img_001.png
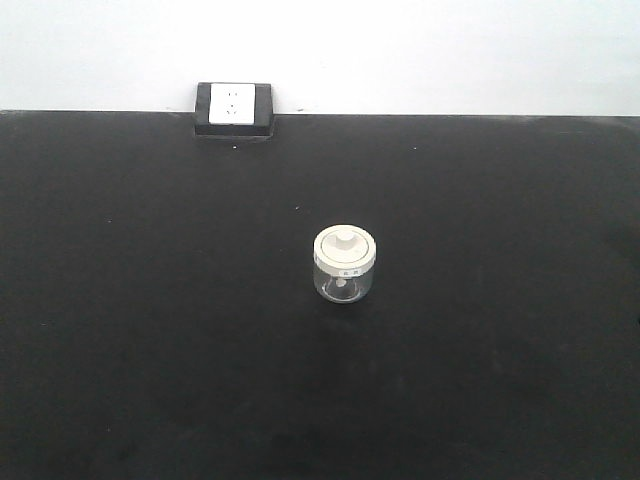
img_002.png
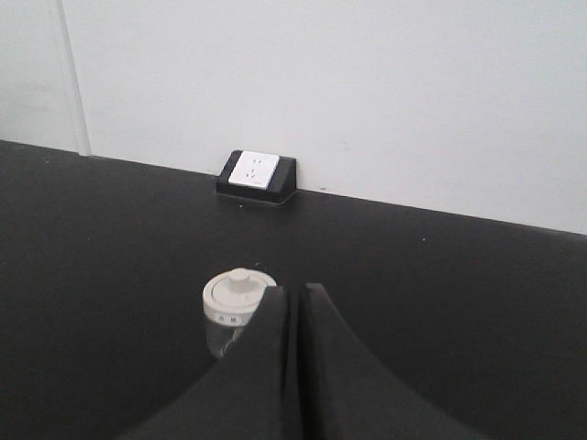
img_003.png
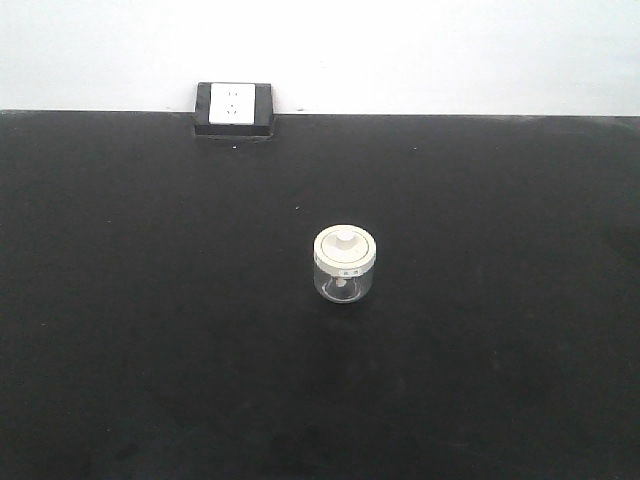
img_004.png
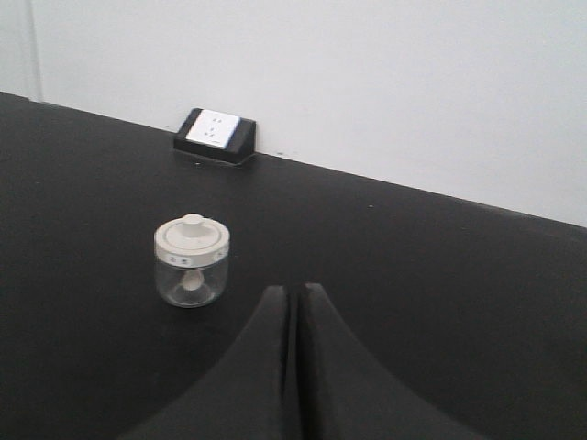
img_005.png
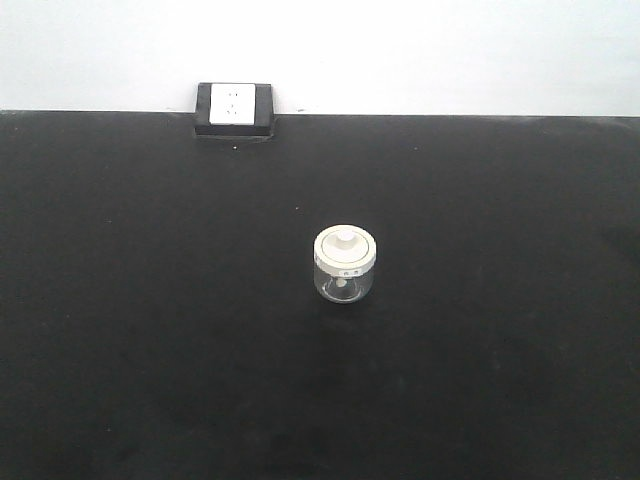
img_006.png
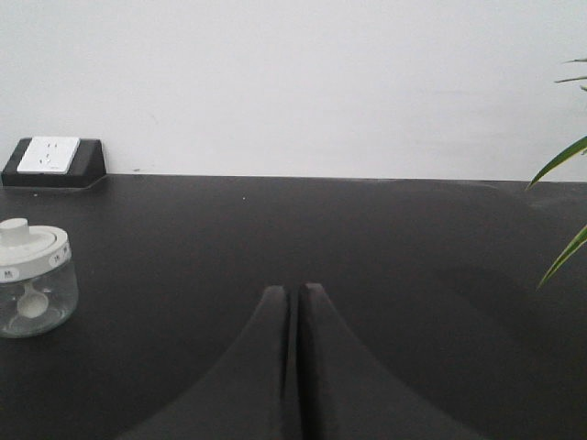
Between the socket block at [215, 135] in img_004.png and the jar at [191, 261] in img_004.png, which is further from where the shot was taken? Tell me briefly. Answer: The farther one is the socket block.
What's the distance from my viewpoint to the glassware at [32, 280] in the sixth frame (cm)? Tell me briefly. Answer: I'd say 37.9 centimeters.
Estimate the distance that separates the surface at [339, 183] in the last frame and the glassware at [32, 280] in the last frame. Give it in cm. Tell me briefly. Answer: They're about 56.2 centimeters apart.
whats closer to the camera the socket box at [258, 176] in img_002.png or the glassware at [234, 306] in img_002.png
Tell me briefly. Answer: The glassware, it seems.
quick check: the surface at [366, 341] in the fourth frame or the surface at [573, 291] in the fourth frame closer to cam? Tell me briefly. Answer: That would be the surface at [366, 341] in the fourth frame.
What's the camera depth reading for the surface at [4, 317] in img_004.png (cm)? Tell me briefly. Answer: About 47.0 centimeters from the camera.
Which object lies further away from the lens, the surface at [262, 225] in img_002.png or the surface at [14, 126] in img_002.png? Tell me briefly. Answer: My answer is the surface at [14, 126] in img_002.png.
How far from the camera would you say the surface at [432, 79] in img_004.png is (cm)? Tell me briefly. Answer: Somewhere near 79.9 centimeters.
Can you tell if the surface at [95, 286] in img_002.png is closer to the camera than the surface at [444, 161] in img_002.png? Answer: Yep.
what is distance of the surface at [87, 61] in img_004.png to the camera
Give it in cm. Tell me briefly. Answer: Maybe 101.9 centimeters.
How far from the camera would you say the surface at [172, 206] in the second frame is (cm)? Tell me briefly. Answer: I'd say 86.6 centimeters.
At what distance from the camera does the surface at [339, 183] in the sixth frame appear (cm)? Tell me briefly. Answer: Estimated at 83.9 centimeters.
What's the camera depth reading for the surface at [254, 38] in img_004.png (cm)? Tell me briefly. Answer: Approximately 87.2 centimeters.
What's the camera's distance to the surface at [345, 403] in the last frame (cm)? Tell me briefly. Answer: Close to 6.9 centimeters.
